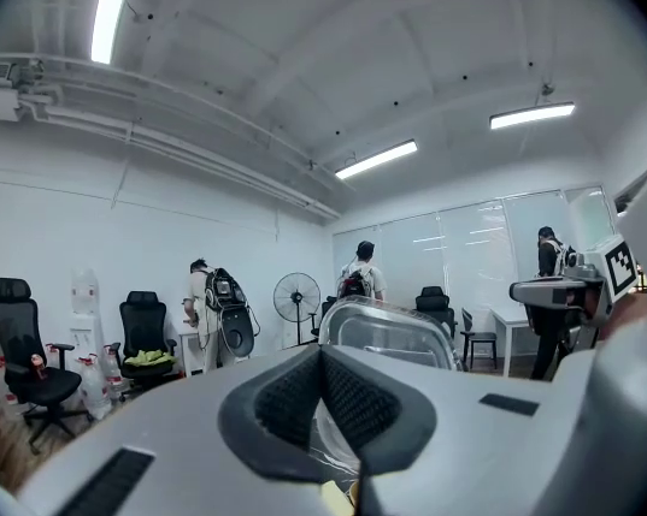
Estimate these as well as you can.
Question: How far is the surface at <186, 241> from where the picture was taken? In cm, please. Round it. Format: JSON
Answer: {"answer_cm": 195}

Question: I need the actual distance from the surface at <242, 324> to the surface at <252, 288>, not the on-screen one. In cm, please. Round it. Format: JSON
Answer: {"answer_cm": 122}

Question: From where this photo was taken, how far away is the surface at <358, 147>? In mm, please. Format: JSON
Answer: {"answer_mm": 2894}

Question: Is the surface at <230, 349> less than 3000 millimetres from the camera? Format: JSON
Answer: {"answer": true}

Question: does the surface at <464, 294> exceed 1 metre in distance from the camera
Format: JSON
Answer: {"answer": true}

